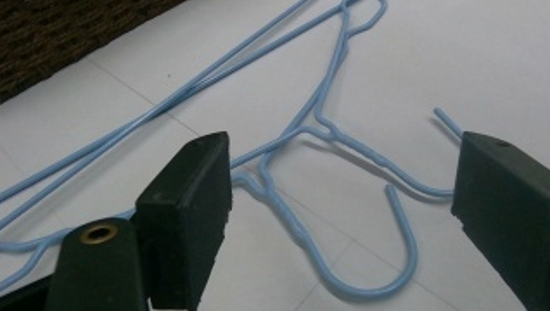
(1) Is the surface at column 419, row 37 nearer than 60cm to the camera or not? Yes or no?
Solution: Yes.
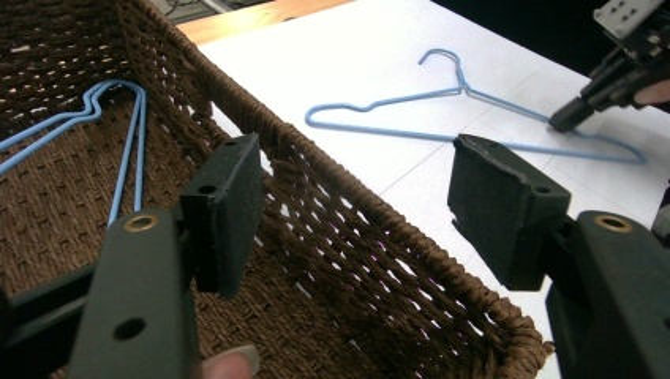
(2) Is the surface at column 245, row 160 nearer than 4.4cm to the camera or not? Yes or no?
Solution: No.
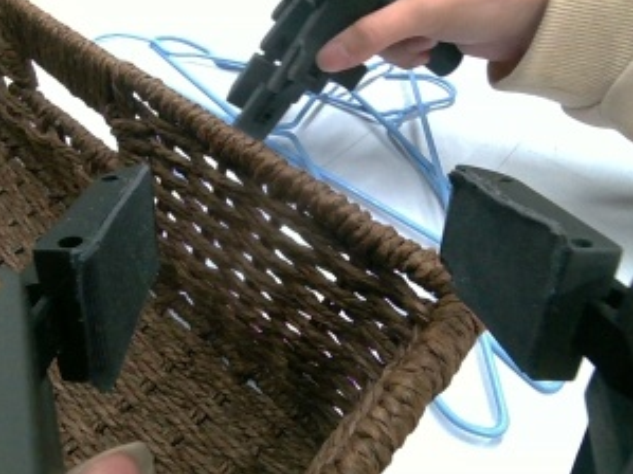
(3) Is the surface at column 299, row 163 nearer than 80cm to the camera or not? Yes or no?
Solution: Yes.
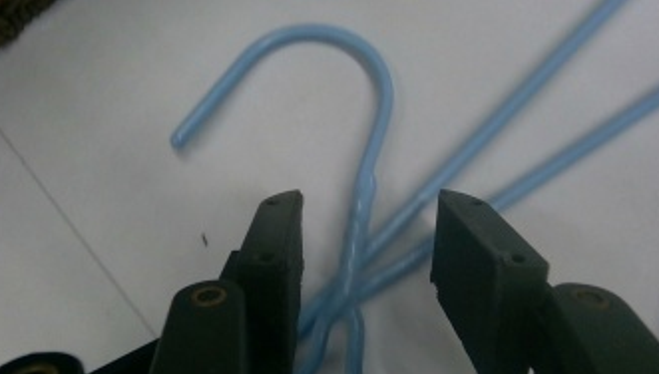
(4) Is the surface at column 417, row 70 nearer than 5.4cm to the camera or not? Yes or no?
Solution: No.
